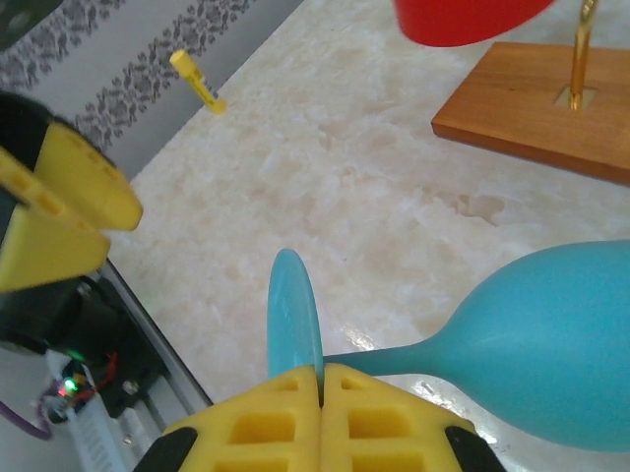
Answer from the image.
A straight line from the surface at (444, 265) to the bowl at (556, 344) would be 20.1 cm long.
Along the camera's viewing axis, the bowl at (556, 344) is 12.1 cm out.
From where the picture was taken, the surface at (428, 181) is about 37.1 cm away.
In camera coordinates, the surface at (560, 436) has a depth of 12.5 cm.
